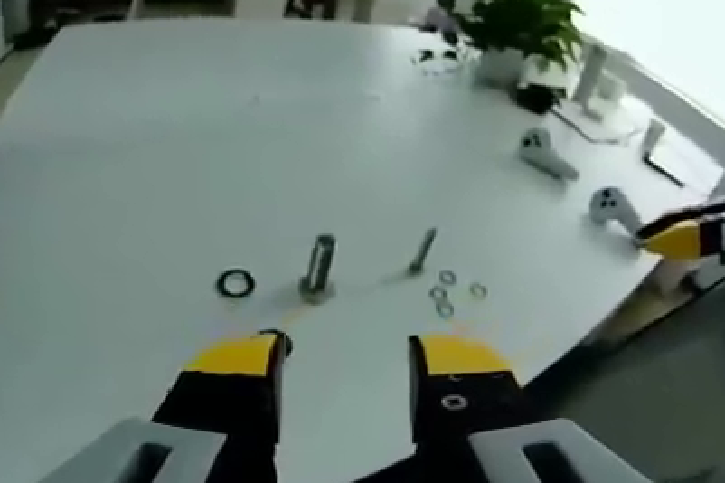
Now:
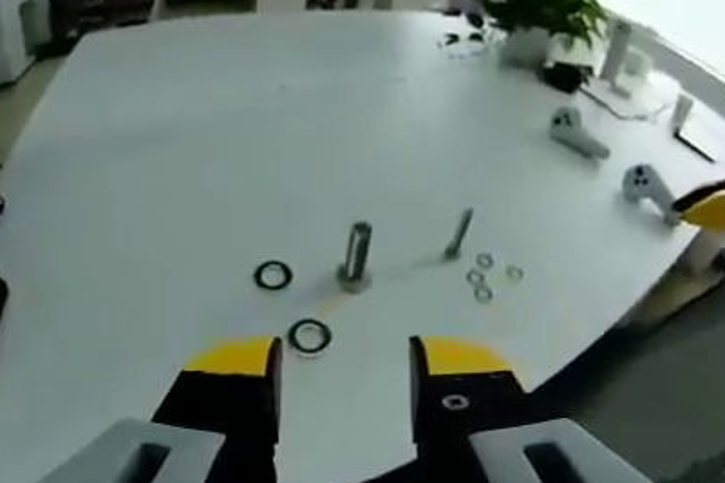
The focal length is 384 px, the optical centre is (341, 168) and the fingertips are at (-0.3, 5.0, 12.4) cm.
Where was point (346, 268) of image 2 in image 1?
[308, 279]
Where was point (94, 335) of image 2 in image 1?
[60, 337]
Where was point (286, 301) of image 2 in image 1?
[248, 310]
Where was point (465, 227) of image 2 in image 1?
[429, 244]
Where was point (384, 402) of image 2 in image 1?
[362, 408]
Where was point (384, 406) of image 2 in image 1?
[363, 412]
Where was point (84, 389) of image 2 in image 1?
[50, 392]
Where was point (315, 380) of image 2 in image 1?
[291, 387]
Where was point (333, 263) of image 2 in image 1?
[296, 274]
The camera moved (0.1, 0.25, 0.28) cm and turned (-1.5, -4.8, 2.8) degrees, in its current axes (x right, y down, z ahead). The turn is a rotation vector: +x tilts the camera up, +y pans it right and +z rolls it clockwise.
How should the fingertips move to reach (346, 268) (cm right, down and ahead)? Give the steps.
In image 1: (308, 279)
Lens distortion: small
With the camera's turn undone = (308, 279) rotated by (1.5, 4.8, -2.8) degrees = (346, 269)
Parallax in y = 269 - 268 = 1 px, too small to triangulate
Depth ≈ 34.1 cm
Right of the camera ≈ 0.5 cm
Down from the camera ≈ 9.1 cm
Offset = (right, down, depth) - fingertips = (0.5, 9.1, 34.1) - (-0.3, 5.0, 12.4) = (0.8, 4.1, 21.7) cm
Between the fingers? no
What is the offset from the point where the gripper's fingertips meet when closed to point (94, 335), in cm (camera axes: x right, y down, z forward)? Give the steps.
In image 1: (60, 337)
Lens distortion: too large to triangulate
Depth ≈ 26.0 cm
Right of the camera ≈ -21.4 cm
Down from the camera ≈ 14.5 cm
Offset = (right, down, depth) - fingertips = (-21.4, 14.5, 26.0) - (-0.3, 5.0, 12.4) = (-21.1, 9.5, 13.6) cm
Between the fingers? no
